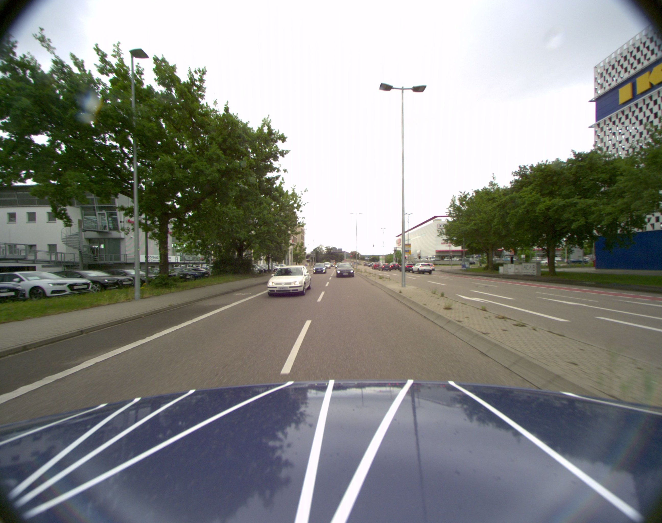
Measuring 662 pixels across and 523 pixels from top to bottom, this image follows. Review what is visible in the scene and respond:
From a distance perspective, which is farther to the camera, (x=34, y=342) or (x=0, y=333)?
(x=0, y=333)

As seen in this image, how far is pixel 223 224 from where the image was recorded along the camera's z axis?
17408 millimetres

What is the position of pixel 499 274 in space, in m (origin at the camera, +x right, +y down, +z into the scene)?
(22.69, 1.44, 31.58)

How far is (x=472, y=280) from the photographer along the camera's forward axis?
71.0 feet

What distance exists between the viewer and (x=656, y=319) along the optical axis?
7.20 m

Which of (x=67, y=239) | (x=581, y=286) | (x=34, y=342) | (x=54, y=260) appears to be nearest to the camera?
(x=34, y=342)

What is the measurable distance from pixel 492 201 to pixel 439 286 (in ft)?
73.5

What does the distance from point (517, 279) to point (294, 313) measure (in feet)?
89.7

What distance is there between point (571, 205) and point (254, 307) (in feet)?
88.9

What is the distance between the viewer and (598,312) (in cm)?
798

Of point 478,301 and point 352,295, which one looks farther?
point 352,295

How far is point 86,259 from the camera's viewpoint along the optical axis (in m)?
28.7

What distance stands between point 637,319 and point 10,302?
1997 centimetres

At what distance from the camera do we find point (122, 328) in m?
6.53

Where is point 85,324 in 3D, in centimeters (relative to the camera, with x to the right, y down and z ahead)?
(-680, 167, 640)

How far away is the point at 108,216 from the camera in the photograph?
29.9 meters

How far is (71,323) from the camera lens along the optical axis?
21.4 ft

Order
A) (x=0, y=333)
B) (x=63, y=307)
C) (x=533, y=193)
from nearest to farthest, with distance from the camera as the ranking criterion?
(x=0, y=333) < (x=63, y=307) < (x=533, y=193)

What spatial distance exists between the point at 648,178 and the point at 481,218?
16150 mm

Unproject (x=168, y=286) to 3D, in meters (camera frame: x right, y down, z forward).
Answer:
(-9.03, 1.22, 12.83)

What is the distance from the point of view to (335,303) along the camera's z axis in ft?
30.4

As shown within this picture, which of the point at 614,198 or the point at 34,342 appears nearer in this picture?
the point at 34,342

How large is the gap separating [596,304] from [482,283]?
9480 mm
